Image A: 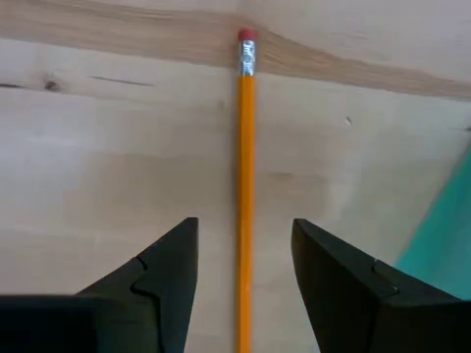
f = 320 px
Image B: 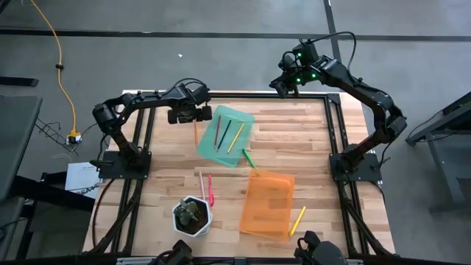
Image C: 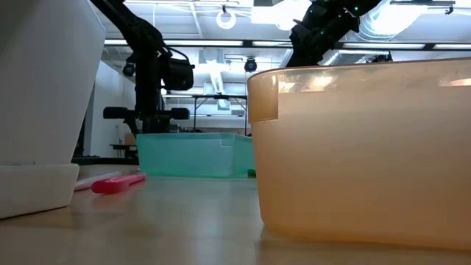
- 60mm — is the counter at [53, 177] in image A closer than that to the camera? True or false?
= false
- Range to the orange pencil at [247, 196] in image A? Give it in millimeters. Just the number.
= 149
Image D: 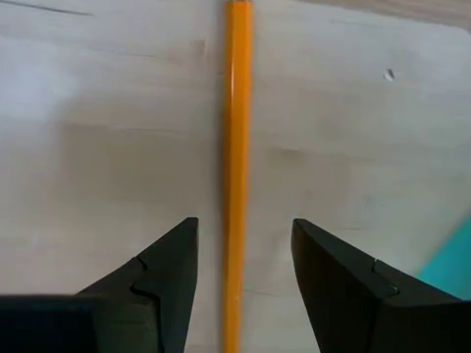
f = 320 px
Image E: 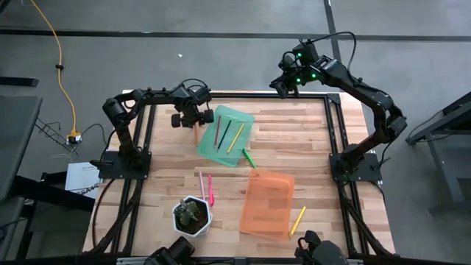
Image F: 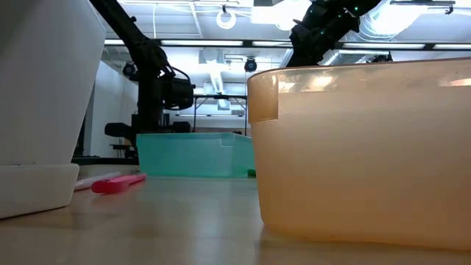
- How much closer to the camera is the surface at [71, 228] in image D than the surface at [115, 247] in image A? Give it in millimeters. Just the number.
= 43
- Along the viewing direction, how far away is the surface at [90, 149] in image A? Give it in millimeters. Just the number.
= 143
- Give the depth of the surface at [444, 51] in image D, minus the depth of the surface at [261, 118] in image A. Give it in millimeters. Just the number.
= -47
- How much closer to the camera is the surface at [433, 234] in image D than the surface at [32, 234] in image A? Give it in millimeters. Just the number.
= 25
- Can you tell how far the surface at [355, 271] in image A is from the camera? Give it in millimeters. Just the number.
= 70
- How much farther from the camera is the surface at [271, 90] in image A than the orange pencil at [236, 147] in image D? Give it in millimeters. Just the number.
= 41
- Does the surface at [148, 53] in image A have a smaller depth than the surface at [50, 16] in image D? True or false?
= false
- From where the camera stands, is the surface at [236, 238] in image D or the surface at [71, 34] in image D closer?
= surface at [71, 34] in image D
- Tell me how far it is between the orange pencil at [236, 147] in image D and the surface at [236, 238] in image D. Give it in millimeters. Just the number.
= 34
